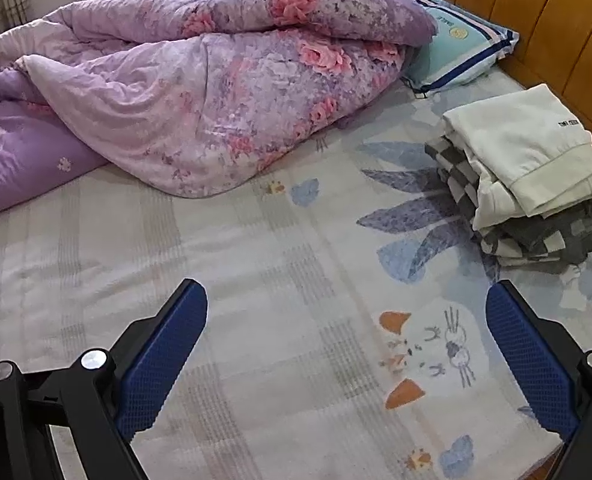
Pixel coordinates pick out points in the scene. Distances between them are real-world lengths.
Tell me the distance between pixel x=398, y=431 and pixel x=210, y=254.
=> The estimated distance from pixel x=210, y=254 to pixel x=398, y=431 is 433 mm.
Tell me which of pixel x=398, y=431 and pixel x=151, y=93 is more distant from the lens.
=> When pixel x=398, y=431 and pixel x=151, y=93 are compared by camera distance, the farther is pixel x=151, y=93.
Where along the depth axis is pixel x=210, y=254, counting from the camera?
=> In camera coordinates, pixel x=210, y=254 has a depth of 656 mm.
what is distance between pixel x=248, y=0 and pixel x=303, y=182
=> The vector from pixel x=248, y=0 to pixel x=303, y=182 has a length of 475 mm.
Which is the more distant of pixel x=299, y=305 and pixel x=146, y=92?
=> Comparing pixel x=299, y=305 with pixel x=146, y=92, the object at greater depth is pixel x=146, y=92.
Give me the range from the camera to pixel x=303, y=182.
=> From the viewpoint of this photo, pixel x=303, y=182 is 742 mm away.
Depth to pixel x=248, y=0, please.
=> The z-distance from the camera to pixel x=248, y=0 is 745 mm.
